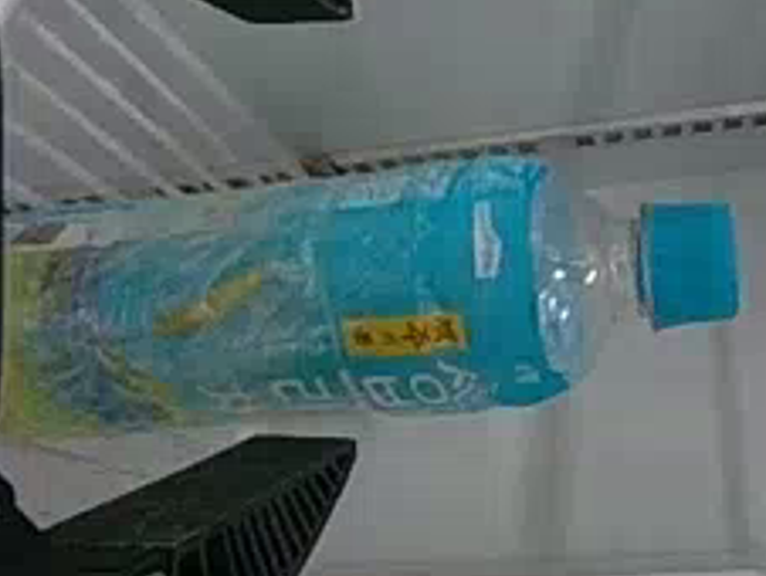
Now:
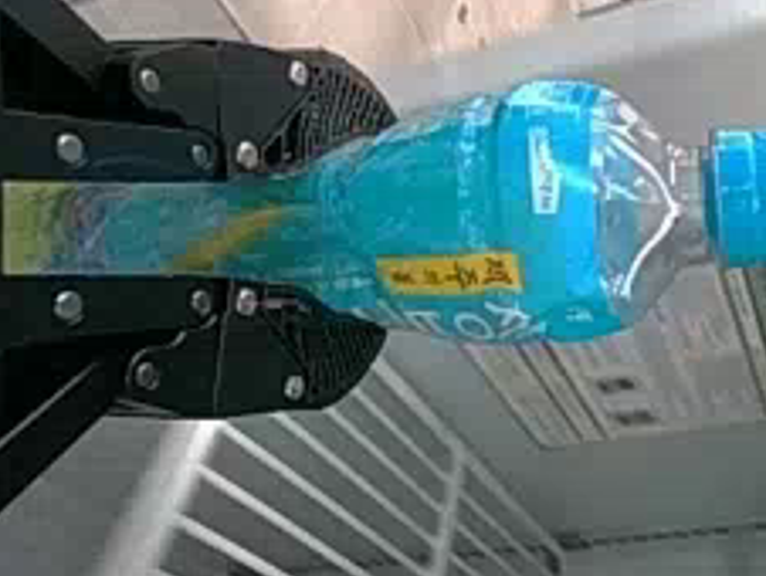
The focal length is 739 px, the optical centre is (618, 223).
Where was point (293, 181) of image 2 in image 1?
moved
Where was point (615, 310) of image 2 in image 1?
moved
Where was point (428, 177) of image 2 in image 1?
moved
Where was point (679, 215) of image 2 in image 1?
moved
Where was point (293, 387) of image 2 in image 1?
moved
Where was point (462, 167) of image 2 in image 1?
moved
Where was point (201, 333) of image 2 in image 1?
moved
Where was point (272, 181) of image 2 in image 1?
moved
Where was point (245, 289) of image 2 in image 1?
moved
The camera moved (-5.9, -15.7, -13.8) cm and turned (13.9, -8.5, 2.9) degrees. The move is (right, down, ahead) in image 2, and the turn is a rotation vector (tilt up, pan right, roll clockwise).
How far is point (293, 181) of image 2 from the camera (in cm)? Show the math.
In image 1: it moved, so can't triangulate
Depth by eye ≈ 13.3 cm
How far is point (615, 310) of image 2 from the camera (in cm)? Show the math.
In image 1: it moved, so can't triangulate
Depth by eye ≈ 11.8 cm
